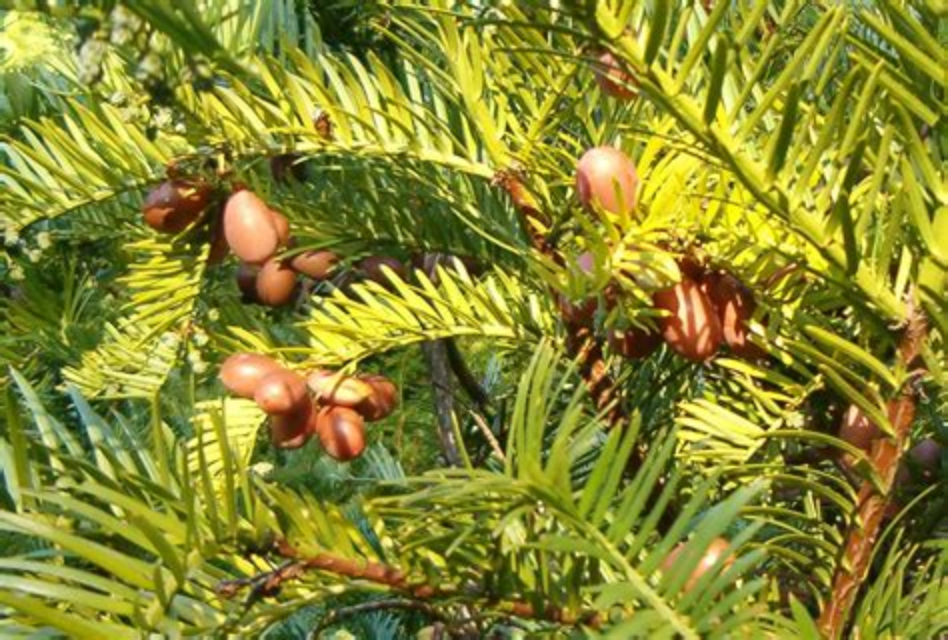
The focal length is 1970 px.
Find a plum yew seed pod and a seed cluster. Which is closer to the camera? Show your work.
Plum yew seed pod: pixel (689, 321), depth ≈ 56.5 cm
Seed cluster: pixel (311, 403), depth ≈ 65.0 cm
Depths: 56.5 < 65.0
Answer: plum yew seed pod
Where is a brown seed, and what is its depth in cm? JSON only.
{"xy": [733, 313], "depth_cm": 57.7}
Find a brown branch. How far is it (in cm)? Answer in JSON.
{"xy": [383, 579], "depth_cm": 50.6}
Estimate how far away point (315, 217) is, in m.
0.723
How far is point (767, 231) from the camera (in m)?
0.558
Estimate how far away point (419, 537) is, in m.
0.510
